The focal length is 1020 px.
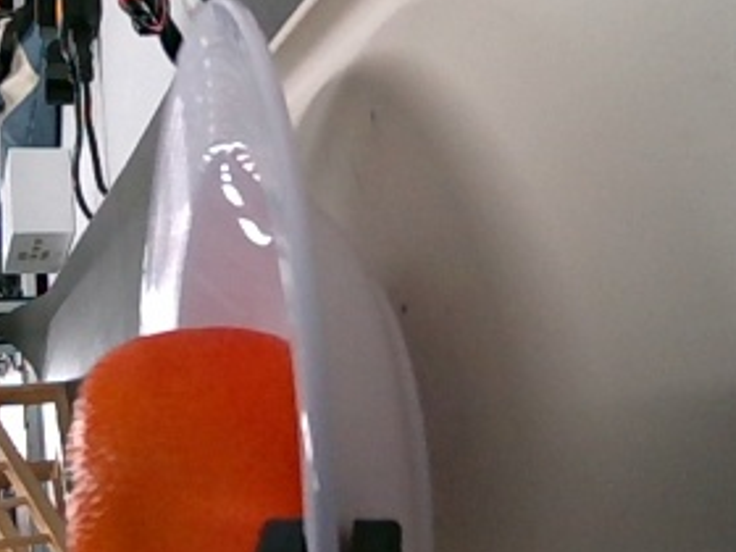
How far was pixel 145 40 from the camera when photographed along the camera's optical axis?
633mm

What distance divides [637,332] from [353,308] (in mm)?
49

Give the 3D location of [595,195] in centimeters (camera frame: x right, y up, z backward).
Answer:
(3.7, 1.3, -16.5)

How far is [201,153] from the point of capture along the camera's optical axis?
0.861 feet

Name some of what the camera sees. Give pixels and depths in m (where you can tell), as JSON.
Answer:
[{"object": "plate", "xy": [277, 282]}, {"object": "tray", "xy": [713, 258], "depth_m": 0.140}, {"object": "orange", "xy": [182, 469], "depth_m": 0.193}]

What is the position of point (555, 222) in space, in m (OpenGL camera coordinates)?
(0.033, 0.009, -0.176)

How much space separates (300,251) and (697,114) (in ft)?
0.200

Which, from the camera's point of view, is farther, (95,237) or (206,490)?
(95,237)

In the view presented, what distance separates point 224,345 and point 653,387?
9.2 centimetres

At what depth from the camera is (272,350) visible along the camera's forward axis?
213mm

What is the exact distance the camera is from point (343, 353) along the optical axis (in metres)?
0.172

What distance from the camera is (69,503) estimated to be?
202mm

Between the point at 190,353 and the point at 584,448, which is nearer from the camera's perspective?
the point at 584,448

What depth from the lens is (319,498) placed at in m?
0.140

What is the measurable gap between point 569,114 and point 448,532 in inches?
3.83

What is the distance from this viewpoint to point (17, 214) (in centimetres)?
106.0

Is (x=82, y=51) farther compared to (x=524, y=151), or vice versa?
(x=82, y=51)

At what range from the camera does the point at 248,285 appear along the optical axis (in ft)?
0.874
